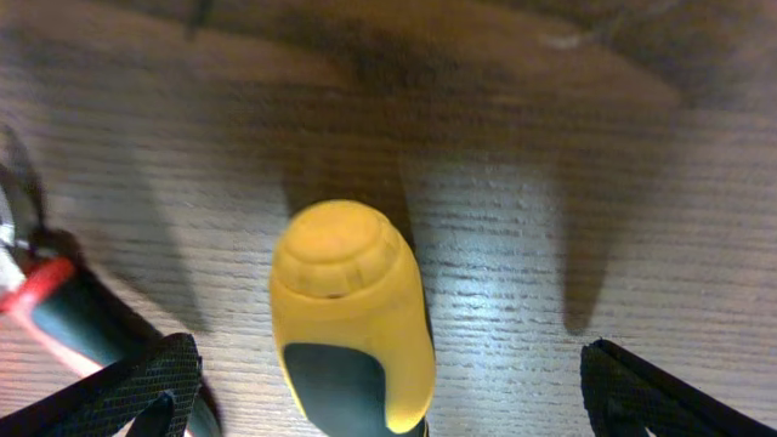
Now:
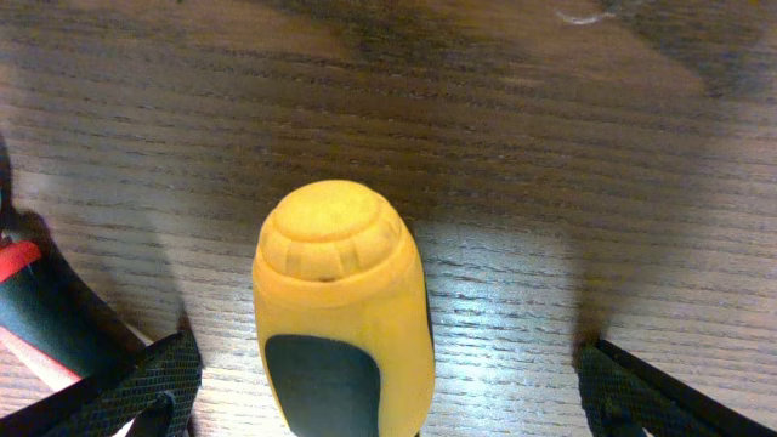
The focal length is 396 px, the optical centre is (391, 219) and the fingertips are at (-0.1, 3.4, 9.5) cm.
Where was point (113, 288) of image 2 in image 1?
[140, 295]
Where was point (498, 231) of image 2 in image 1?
[491, 234]
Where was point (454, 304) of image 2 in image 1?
[453, 300]
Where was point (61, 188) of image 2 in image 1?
[88, 209]
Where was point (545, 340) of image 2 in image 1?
[539, 330]
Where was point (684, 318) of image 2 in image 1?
[669, 307]
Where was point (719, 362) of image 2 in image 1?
[703, 344]
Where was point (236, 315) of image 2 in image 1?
[253, 315]
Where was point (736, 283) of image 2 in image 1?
[716, 274]
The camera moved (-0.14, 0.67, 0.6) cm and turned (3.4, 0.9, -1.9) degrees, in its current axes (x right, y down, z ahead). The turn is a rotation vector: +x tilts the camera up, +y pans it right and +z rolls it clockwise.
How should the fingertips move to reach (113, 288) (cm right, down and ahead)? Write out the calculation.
Match in image 1: (140, 295)
Lens distortion: small
With the camera's turn undone = (140, 295) rotated by (-3.4, -0.9, 1.9) degrees = (125, 312)
Parallax in y = 312 − 288 = 24 px
Pixels from centre = 312 − 219 = 93 px
Depth = (focal length × move down − pixels from centre × move ahead) / parallax = (396 × 0.67 − 93 × 0.6) / 24 = (265.32 − 55.8) / 24 = 209.52 / 24 = 8.7 cm
Right of the camera = (x − centre x) × depth / focal length = (113 − 391) × 8.7 / 396 = -6.1 cm
Down from the camera = (y − centre y) × depth / focal length = (288 − 219) × 8.7 / 396 = 1.5 cm
Offset = (right, down, depth) − fingertips = (-6.1, 1.5, 8.7) − (-0.1, 3.4, 9.5) = (-6.0, -1.9, -0.8) cm
Between the fingers? no
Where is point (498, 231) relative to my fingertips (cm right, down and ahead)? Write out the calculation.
Match in image 1: (491, 234)
Lens distortion: small
With the camera's turn undone = (491, 234) rotated by (-3.4, -0.9, 1.9) degrees = (484, 261)
Parallax in y = 261 − 231 = 30 px
Pixels from centre = 261 − 219 = 42 px
Depth = (focal length × move down − pixels from centre × move ahead) / parallax = (396 × 0.67 − 42 × 0.6) / 30 = (265.32 − 25.2) / 30 = 240.12 / 30 = 8.0 cm
Right of the camera = (x − centre x) × depth / focal length = (498 − 391) × 8.0 / 396 = 2.2 cm
Down from the camera = (y − centre y) × depth / focal length = (231 − 219) × 8.0 / 396 = 0.2 cm
Offset = (right, down, depth) − fingertips = (2.2, 0.2, 8.0) − (-0.1, 3.4, 9.5) = (2.3, -3.2, -1.5) cm
Between the fingers? no
